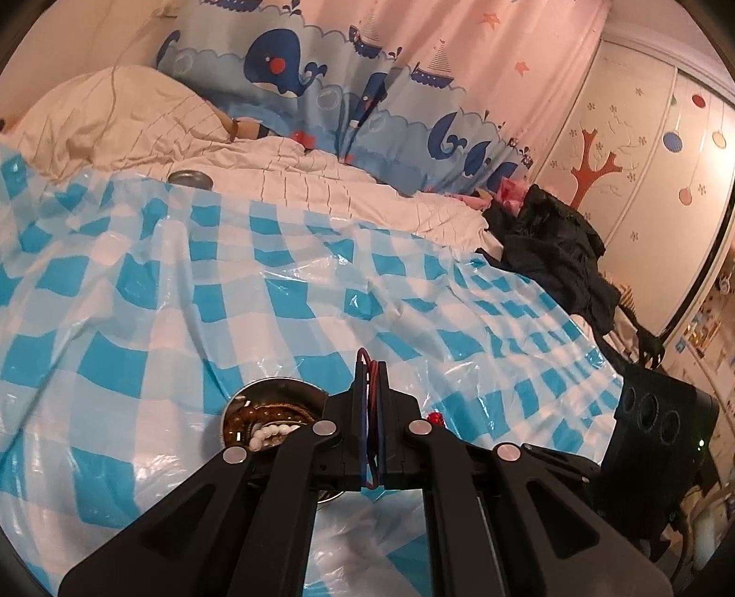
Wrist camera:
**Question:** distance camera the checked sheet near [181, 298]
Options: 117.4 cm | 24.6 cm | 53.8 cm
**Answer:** 24.6 cm

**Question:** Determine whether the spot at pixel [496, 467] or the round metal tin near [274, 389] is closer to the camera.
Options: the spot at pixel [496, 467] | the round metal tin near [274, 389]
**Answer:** the spot at pixel [496, 467]

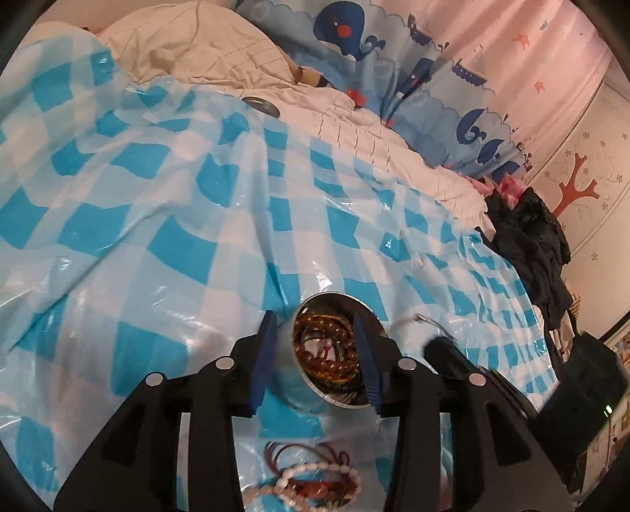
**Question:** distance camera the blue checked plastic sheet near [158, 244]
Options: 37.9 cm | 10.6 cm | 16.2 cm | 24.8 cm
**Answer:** 16.2 cm

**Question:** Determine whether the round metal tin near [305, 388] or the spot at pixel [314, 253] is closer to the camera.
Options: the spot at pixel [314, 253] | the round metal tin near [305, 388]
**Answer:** the round metal tin near [305, 388]

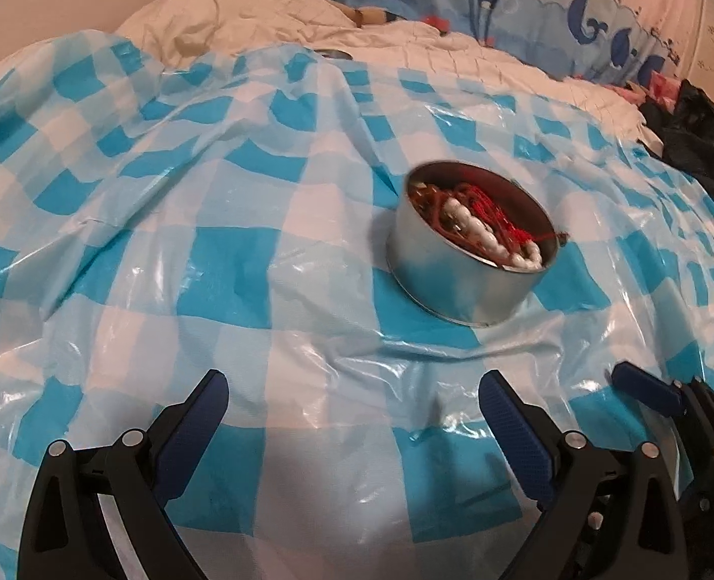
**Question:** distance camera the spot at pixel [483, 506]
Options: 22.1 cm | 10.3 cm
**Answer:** 10.3 cm

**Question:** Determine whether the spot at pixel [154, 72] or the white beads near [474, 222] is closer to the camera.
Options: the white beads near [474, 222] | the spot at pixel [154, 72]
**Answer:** the white beads near [474, 222]

